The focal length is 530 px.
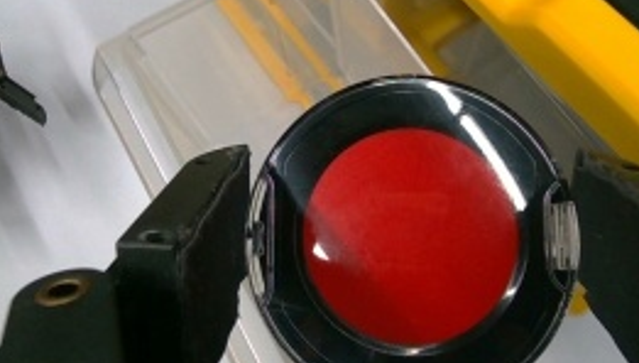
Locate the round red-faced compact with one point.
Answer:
(414, 239)

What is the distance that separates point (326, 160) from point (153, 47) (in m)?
0.090

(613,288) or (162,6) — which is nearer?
(613,288)

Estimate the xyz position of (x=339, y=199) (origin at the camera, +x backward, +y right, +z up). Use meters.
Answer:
(-0.086, 0.003, -0.003)

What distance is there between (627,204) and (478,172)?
0.072 feet

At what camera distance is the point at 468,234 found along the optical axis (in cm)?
8.4

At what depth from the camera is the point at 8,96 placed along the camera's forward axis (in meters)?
0.412

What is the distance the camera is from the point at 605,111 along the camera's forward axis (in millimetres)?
110

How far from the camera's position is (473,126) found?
0.085m

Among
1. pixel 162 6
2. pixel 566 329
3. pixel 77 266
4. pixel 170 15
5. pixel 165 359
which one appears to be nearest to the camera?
pixel 165 359

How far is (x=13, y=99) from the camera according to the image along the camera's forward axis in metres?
0.414

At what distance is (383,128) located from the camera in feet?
0.284

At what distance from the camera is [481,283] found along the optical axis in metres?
0.083

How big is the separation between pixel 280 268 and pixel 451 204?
0.095 feet

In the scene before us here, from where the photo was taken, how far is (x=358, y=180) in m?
0.086

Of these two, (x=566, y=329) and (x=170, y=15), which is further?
(x=566, y=329)

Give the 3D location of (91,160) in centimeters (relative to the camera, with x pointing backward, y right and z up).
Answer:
(-46.5, -19.2, 1.9)
